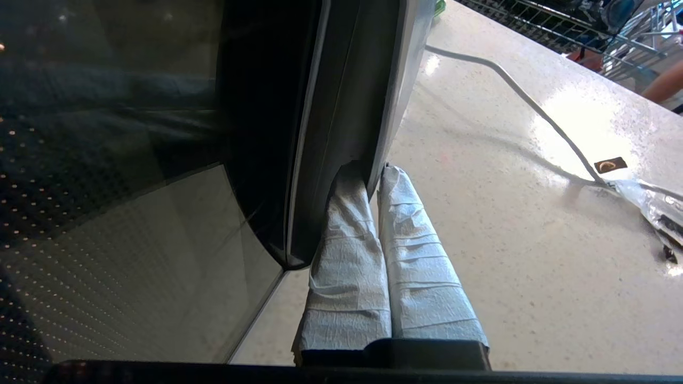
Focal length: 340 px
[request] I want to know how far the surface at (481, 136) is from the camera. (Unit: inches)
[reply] Approximately 15.7in.
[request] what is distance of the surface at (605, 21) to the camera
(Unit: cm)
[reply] 82.4cm or so.
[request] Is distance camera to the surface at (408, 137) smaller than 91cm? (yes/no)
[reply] yes
